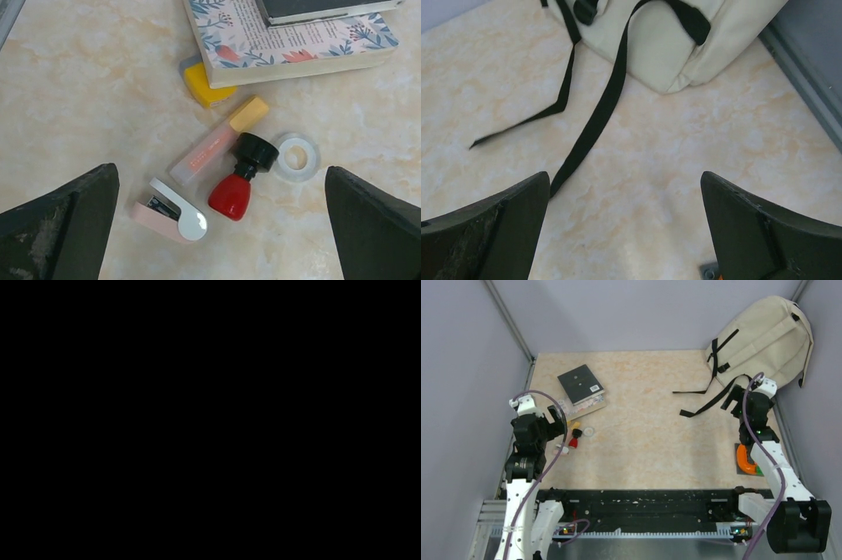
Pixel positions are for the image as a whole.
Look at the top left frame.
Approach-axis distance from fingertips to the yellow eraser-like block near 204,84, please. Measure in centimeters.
17.5 cm
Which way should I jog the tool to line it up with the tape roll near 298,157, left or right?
Right
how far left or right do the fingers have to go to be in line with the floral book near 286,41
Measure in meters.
0.065 m right
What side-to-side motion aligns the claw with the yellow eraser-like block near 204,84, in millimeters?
14 mm left
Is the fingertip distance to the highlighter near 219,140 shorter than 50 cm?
Yes
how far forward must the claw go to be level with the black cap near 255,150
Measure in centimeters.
11.7 cm
